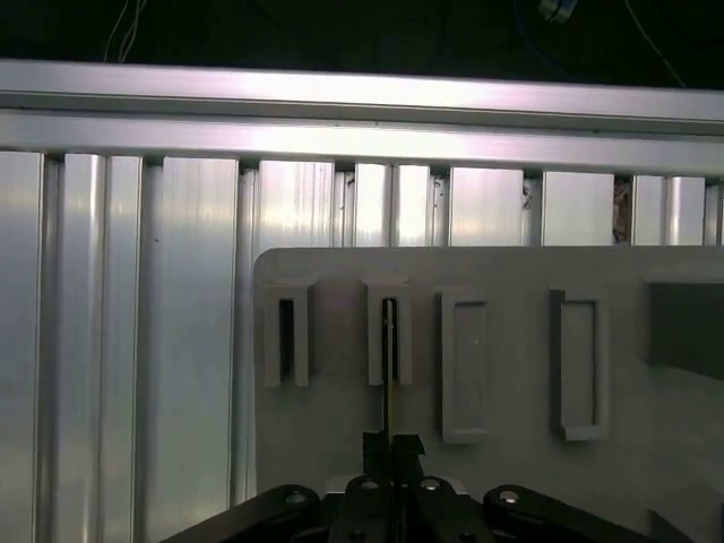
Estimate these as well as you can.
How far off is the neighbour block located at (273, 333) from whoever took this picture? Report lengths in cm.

15.7

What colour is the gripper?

Black

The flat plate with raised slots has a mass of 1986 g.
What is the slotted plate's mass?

The slotted plate's mass is 1986 g.

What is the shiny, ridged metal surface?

A slatted metal table

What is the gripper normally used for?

Grasping and holding objects

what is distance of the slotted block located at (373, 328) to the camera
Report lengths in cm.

17.0

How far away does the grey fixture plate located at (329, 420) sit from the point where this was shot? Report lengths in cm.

18.0

